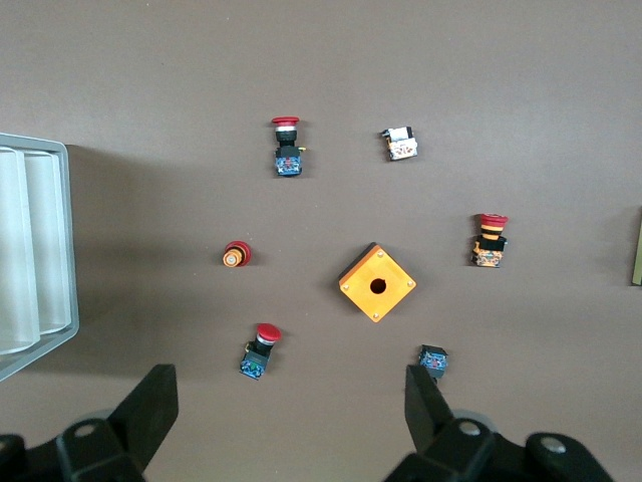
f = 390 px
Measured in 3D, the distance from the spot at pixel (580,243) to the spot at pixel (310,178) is 0.416 m.
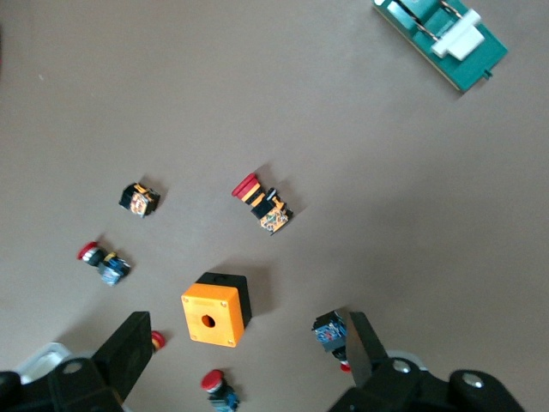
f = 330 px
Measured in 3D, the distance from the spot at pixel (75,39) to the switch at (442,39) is 0.445 m.
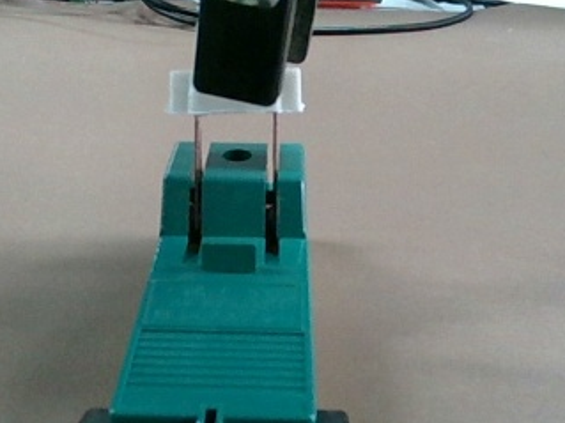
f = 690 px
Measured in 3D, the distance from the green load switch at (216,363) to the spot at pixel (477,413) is 0.074 m.
